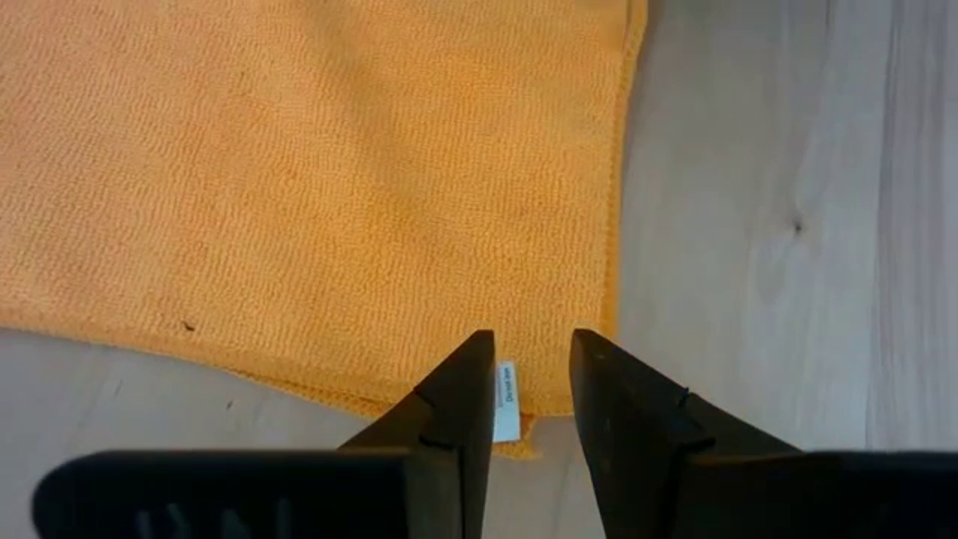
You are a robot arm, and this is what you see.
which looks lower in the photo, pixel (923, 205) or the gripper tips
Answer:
The gripper tips.
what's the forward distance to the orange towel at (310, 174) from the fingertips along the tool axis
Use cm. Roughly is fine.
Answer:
7 centimetres.
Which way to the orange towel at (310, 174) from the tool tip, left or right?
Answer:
Left.
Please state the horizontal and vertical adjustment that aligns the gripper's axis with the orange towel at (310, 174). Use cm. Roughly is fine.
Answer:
7 centimetres left and 3 centimetres up.
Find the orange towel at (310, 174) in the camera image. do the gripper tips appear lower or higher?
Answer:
Lower.
